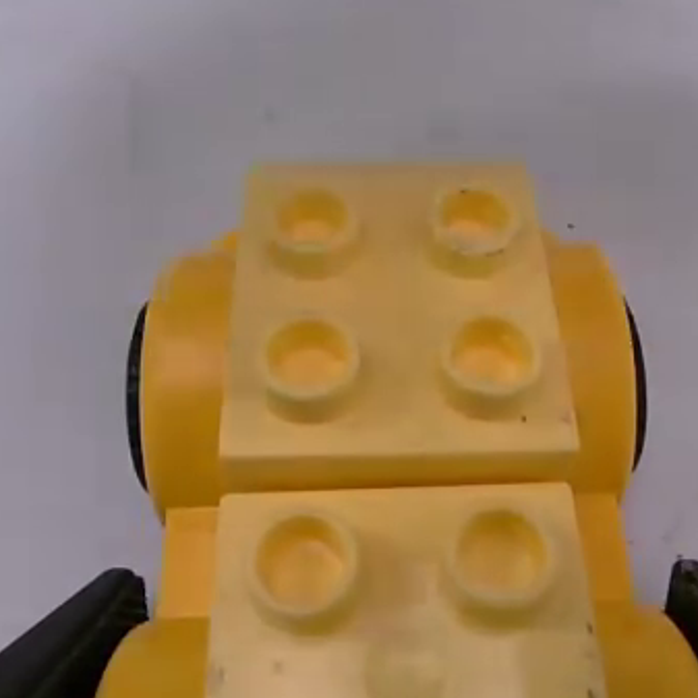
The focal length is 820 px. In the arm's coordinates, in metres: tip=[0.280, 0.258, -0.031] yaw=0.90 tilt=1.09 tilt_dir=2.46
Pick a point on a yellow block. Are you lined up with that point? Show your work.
Yellow block: at (404, 653)
Where the gripper would land if lowered vertically: (401, 614)
Error right in the picture ≈ -0.001 m
Error up in the picture ≈ -0.012 m
Picture right, in the arm's axes = (cos(yaw), sin(yaw)) = (cos(0.90), sin(0.90)) = (0.622, 0.783)
Picture up, in the arm's axes = (-sin(yaw), cos(yaw)) = (-0.783, 0.622)
Move = error right × picture right + error up × picture up = -0.001 × (0.622, 0.783) + (-0.012) × (-0.783, 0.622) = (0.009, -0.008) m
Target = tip + move = (0.280, 0.258) + (0.009, -0.008) = (0.289, 0.250) m
Distance to move = √(0.009² + (-0.008)²) = 0.012 m
Lined up (within 0.02 m)? 0.012 < 0.02, so yes
